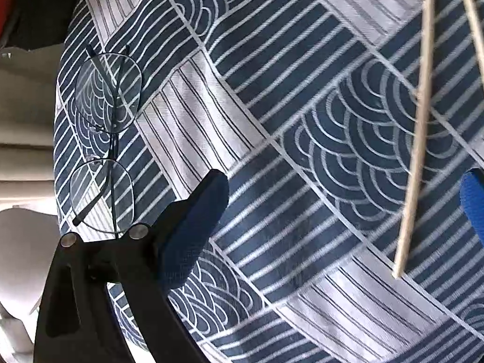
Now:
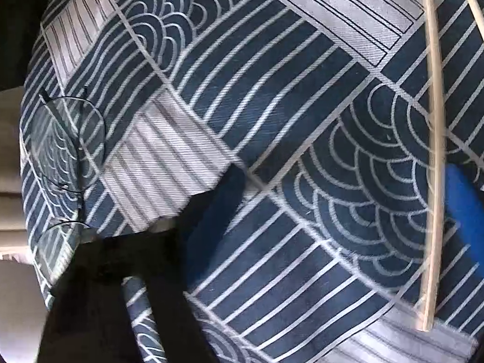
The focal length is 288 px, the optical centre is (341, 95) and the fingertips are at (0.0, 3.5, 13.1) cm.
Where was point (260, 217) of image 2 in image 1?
[263, 161]
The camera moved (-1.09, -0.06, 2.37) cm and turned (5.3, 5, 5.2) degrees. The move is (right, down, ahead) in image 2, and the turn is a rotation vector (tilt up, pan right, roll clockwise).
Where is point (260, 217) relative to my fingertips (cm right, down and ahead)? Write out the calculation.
In image 1: (263, 161)
Lens distortion: too large to triangulate
Estimated depth ≈ 9.3 cm
Right of the camera ≈ -2.9 cm
Down from the camera ≈ 4.3 cm
From the fingertips = (right, down, depth) − fingertips = (-2.9, 4.3, 9.3) − (0.0, 3.5, 13.1) = (-2.9, 0.8, -3.8) cm
Between the fingers? maybe
